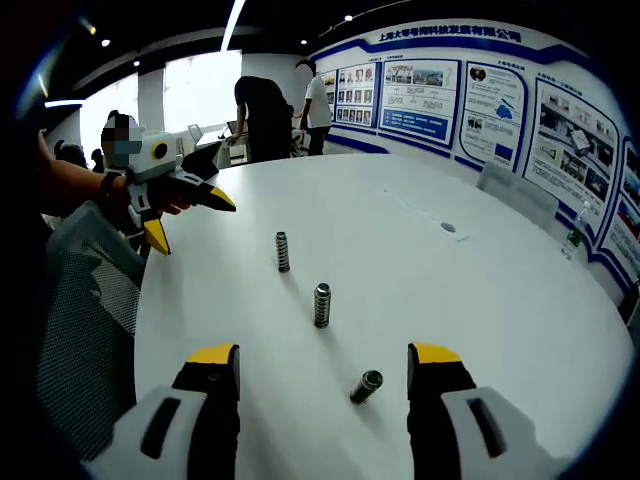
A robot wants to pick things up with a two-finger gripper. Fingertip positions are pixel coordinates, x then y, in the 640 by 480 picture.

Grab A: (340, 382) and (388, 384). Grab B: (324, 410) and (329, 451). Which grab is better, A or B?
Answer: A

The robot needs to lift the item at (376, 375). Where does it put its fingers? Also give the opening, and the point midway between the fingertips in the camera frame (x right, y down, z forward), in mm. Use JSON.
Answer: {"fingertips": [[345, 377], [382, 401]], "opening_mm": 37, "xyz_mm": [32, 112, 137]}

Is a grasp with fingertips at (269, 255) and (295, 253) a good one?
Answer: Yes

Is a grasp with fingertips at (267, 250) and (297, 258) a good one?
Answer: Yes

